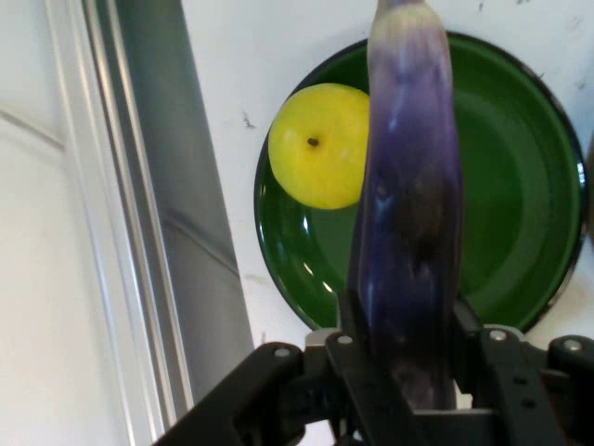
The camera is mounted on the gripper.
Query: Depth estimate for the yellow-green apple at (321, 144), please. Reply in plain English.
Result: From the lens, the yellow-green apple at (321, 144) is about 35.5cm away.
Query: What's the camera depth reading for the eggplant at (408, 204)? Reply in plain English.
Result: The eggplant at (408, 204) lies at roughly 15.6cm from the camera.
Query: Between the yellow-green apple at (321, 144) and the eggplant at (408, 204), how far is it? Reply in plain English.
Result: The eggplant at (408, 204) and the yellow-green apple at (321, 144) sit about 20.5cm from each other.
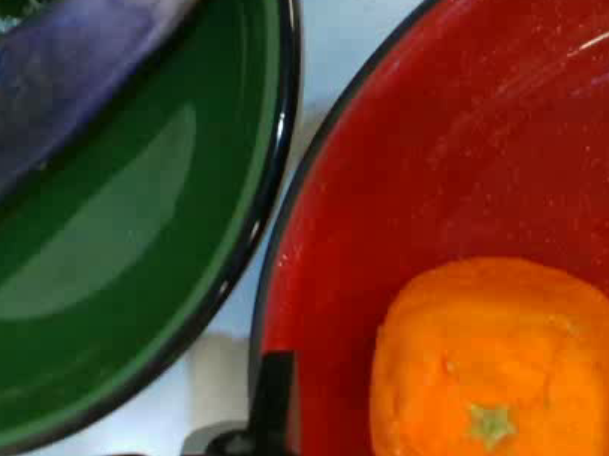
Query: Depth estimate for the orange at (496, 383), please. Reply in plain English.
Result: From the lens, the orange at (496, 383) is about 19.3cm away.
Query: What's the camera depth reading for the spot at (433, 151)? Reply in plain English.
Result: The spot at (433, 151) lies at roughly 23.4cm from the camera.
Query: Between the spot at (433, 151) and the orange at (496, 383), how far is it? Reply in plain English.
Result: The orange at (496, 383) and the spot at (433, 151) sit about 6.7cm from each other.
